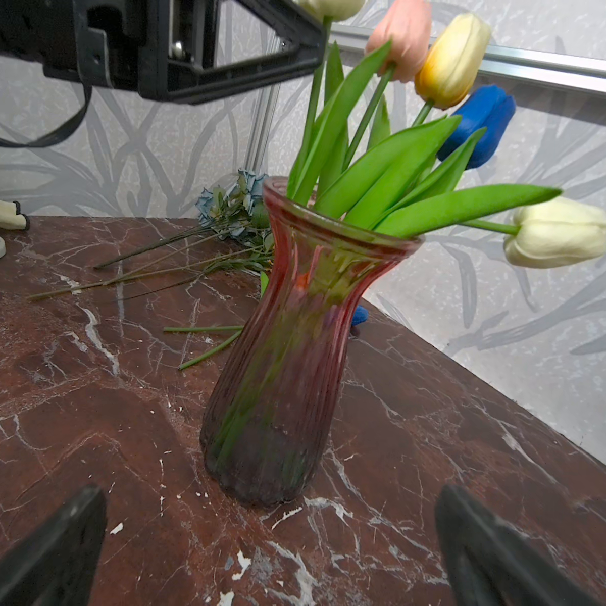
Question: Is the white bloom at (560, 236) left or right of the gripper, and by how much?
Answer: right by 15.0 centimeters

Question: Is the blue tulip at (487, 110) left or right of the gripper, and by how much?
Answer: right by 12.8 centimeters

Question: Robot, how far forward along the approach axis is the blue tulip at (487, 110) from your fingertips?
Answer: 15.8 centimeters

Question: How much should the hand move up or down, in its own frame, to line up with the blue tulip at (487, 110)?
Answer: up by 9.4 centimeters

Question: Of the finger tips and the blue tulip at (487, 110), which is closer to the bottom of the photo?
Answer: the finger tips

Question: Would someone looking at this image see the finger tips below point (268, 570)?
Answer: no

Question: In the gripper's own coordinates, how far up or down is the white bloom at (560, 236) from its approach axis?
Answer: up by 4.0 centimeters

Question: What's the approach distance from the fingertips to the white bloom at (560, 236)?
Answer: 10.4 centimeters

